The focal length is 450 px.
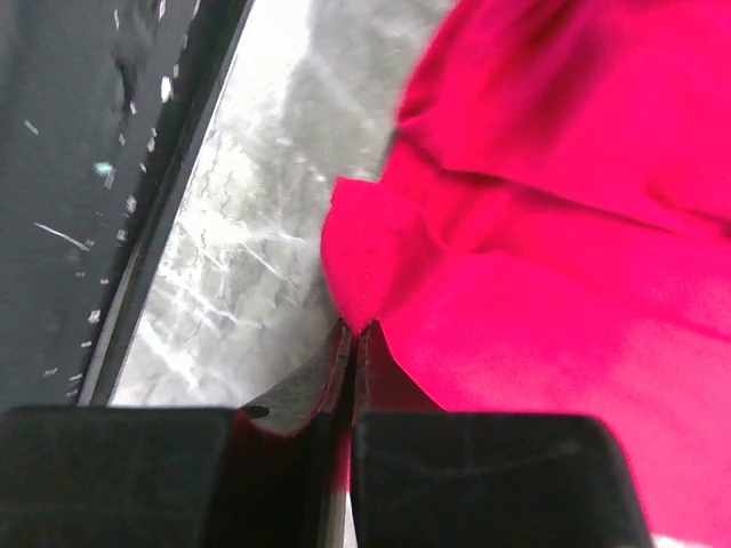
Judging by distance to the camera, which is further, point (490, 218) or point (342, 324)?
point (490, 218)

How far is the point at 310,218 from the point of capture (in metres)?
0.157

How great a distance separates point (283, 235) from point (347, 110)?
0.157ft

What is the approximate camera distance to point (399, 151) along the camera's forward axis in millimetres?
153

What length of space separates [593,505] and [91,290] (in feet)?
0.541

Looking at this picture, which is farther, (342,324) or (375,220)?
(375,220)

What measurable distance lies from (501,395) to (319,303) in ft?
0.252

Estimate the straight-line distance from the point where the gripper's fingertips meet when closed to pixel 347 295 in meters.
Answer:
0.011

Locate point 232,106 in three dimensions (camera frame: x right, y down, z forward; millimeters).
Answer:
(-45, -53, 143)

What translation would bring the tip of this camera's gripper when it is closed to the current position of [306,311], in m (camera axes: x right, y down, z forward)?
(-0.020, -0.004, 0.017)

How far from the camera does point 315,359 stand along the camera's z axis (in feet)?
0.341

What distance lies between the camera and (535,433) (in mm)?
32

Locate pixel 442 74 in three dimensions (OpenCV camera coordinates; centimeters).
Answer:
(2.2, -6.4, 14.4)

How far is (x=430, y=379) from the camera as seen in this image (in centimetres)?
16.4

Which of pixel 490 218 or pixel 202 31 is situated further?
pixel 490 218

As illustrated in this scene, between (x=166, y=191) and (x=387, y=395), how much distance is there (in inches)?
4.27

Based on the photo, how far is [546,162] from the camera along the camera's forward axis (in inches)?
5.90

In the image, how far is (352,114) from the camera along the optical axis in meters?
0.150

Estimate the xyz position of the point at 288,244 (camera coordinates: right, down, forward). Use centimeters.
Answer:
(-3.0, -0.9, 15.8)

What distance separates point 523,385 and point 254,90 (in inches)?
5.54

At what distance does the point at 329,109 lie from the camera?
0.485 ft

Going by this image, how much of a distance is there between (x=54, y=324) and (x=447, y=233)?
0.455ft

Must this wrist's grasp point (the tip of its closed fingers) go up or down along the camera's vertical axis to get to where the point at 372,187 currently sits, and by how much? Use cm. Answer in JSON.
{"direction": "up", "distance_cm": 4.7}

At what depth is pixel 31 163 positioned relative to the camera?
0.450 feet

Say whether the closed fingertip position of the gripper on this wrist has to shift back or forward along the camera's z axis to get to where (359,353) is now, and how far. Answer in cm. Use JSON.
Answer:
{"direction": "back", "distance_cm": 4.2}
